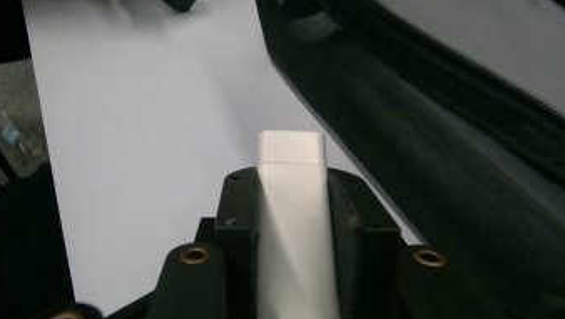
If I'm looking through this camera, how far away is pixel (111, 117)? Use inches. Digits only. 8.1
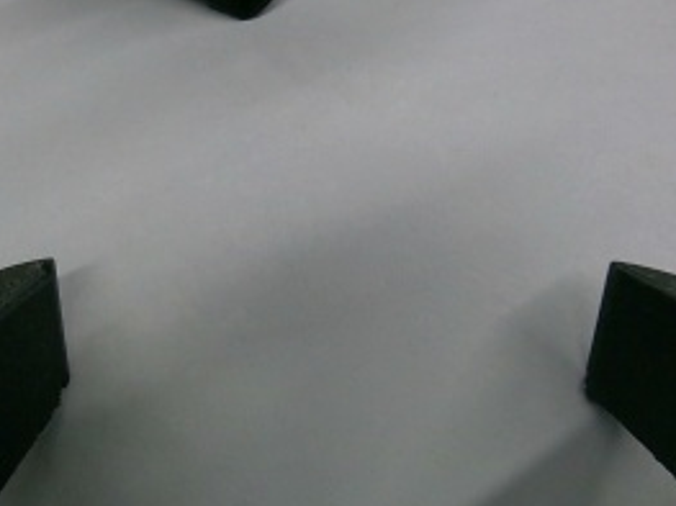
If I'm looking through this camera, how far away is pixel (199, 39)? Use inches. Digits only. 5.4
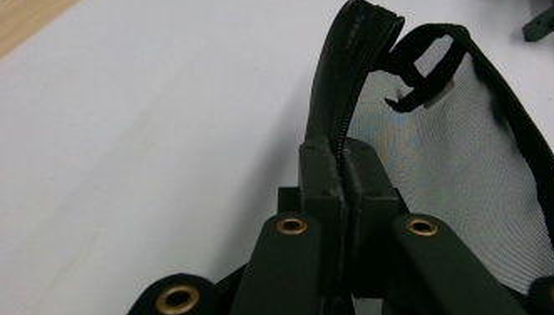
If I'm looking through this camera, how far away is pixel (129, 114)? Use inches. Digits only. 10.2
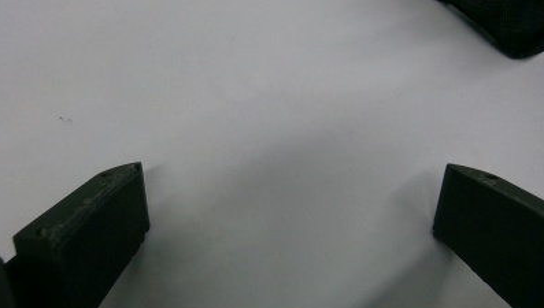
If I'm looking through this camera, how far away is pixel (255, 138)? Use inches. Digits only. 4.6
